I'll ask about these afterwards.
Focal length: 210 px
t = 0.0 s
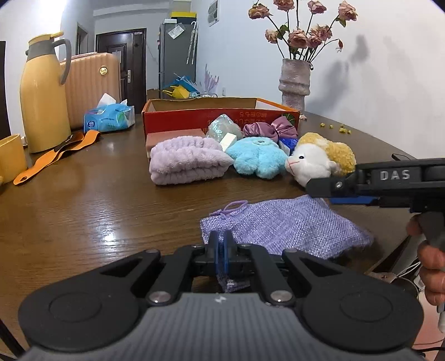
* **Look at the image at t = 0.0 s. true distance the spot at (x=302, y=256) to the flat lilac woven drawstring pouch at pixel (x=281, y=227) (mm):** 82
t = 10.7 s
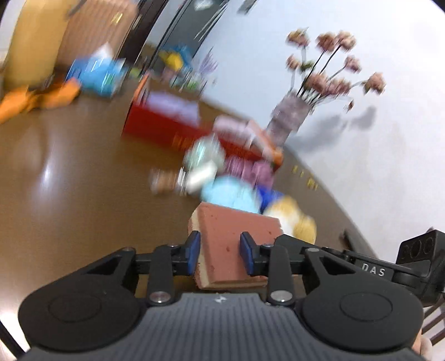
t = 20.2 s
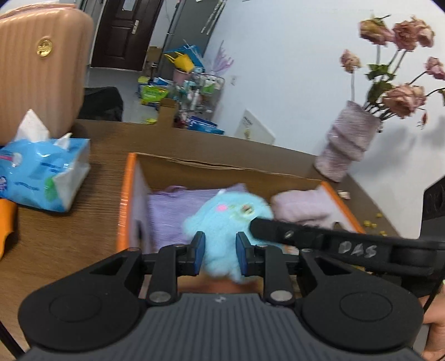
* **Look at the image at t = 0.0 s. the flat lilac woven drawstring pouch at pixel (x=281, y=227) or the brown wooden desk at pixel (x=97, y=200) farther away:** brown wooden desk
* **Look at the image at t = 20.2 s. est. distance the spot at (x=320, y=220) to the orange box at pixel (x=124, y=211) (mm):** 306
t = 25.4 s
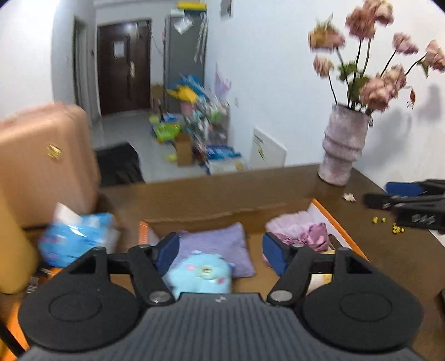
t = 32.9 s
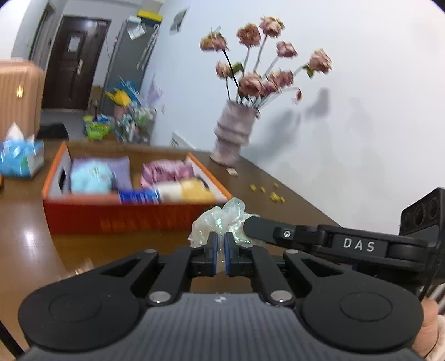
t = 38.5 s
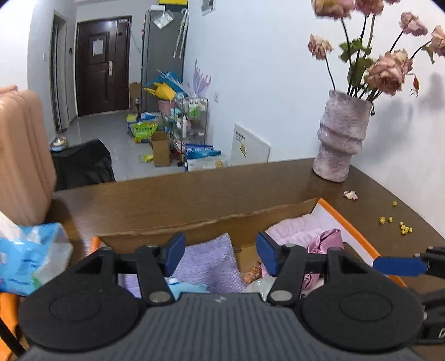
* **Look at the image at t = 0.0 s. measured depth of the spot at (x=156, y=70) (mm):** 4012
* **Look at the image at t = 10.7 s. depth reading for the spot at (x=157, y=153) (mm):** 335
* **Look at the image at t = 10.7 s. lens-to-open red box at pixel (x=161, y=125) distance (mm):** 322
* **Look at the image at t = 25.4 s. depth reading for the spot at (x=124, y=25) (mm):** 2943
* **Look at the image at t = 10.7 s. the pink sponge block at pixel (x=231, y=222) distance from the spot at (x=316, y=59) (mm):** 1221
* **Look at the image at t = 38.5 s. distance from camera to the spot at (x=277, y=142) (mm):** 1083
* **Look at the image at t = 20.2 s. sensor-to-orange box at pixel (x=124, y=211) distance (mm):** 160
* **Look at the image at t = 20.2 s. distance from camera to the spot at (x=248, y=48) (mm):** 1461
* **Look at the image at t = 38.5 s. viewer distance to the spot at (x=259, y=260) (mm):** 282
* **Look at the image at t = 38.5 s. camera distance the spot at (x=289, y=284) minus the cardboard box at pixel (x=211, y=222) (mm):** -188
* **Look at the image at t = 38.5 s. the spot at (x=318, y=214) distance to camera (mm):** 306
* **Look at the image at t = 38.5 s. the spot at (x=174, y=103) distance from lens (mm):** 2035
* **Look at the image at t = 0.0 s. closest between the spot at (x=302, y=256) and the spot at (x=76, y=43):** spot at (x=302, y=256)
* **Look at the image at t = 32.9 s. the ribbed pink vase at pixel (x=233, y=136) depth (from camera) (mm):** 737
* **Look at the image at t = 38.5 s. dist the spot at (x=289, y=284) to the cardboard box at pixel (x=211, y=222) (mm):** 192
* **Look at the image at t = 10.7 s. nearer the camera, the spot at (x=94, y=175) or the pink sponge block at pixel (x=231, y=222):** pink sponge block at pixel (x=231, y=222)
